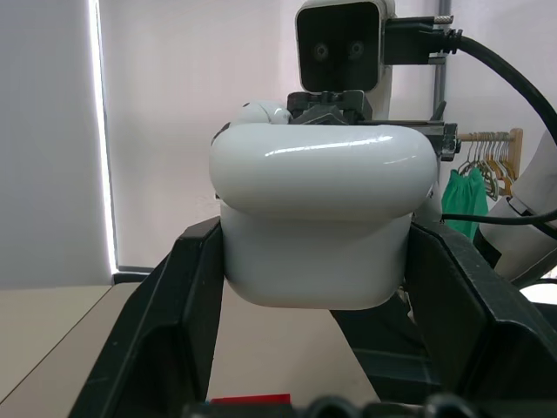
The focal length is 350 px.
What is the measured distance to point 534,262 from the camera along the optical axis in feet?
0.922

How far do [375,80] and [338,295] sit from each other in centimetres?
11.4

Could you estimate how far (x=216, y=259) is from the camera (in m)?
0.088

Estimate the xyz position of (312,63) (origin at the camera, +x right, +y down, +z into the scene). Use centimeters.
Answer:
(1.7, -7.4, 17.2)

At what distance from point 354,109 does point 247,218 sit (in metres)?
0.086

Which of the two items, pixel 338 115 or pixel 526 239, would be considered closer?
pixel 338 115

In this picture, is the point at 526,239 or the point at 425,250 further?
the point at 526,239

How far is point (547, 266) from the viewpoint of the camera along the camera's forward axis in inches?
11.03

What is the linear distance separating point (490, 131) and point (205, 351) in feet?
3.784

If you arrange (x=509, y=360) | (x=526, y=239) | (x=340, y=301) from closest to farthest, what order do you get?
(x=509, y=360) → (x=340, y=301) → (x=526, y=239)

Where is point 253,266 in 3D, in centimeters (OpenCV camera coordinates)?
(-0.7, 1.5, 9.1)

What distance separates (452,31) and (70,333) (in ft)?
1.841

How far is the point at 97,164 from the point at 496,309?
3.674ft

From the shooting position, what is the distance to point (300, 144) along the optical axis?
7.3 centimetres

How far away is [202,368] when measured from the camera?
0.227ft

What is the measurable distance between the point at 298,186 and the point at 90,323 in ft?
1.811

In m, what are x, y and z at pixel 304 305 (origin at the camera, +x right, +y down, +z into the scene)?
(0.007, 0.026, 0.094)

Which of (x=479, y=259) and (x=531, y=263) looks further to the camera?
(x=531, y=263)

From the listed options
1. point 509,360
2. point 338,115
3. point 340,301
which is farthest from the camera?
point 338,115

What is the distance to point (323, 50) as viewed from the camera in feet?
0.548

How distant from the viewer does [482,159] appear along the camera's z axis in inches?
38.78

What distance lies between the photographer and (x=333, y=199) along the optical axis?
2.93 inches

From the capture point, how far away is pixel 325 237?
0.288 feet
